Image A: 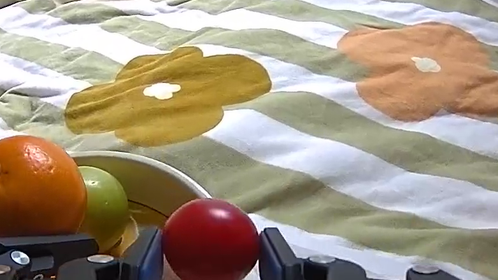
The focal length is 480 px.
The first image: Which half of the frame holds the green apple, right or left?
Left

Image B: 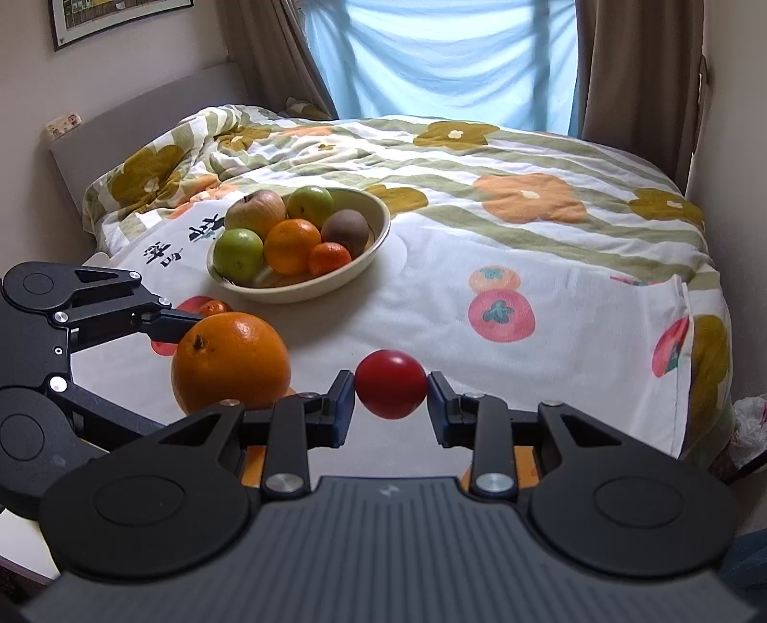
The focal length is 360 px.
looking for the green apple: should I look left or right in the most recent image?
Left

